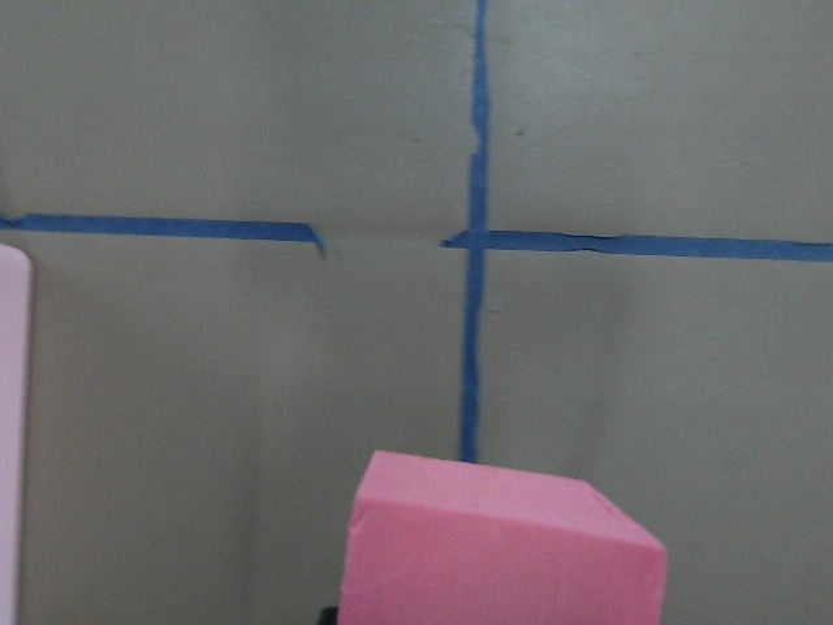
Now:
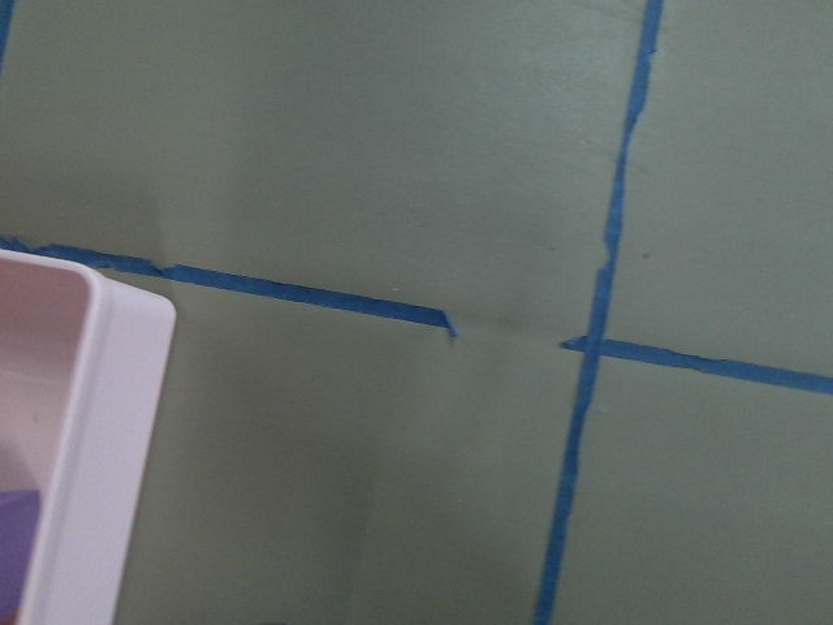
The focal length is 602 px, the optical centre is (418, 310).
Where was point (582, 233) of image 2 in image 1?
[448, 119]
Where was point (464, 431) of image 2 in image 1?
[347, 351]
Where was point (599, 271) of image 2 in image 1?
[471, 157]
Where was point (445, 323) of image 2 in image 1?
[313, 237]
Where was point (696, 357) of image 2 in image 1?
[590, 236]
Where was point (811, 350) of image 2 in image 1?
[718, 212]
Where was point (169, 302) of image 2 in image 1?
[23, 254]
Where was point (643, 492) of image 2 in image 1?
[549, 392]
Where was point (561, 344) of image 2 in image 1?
[441, 243]
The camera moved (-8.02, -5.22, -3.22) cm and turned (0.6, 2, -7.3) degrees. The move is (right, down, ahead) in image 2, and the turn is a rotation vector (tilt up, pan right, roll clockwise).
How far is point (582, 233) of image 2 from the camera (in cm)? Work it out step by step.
In image 1: (448, 119)
Lens distortion: small
Corrected for the turn = (448, 119) rotated by (-0.6, -2, 7.3) degrees = (450, 130)
Disparity in x = 450 − 582 = -132 px
Pixels from centre = 450 − 418 = 32 px
Depth = (focal length × move right − pixels from centre × move ahead) ÷ disparity = (602 × (-8.02) − 32 × (-3.22)) ÷ (-132) = (-4828.04 − (-103.04)) ÷ (-132) = -4725 ÷ (-132) = 35.8 cm
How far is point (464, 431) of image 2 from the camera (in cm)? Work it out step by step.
In image 1: (347, 351)
Lens distortion: small
Corrected for the turn = (347, 351) rotated by (-0.6, -2, 7.3) degrees = (321, 347)
Disparity in x = 321 − 464 = -143 px
Pixels from centre = 321 − 418 = -97 px
Depth = (focal length × move right − pixels from centre × move ahead) ÷ disparity = (602 × (-8.02) − (-97) × (-3.22)) ÷ (-143) = (-4828.04 − 312.34) ÷ (-143) = -5140.38 ÷ (-143) = 35.9 cm
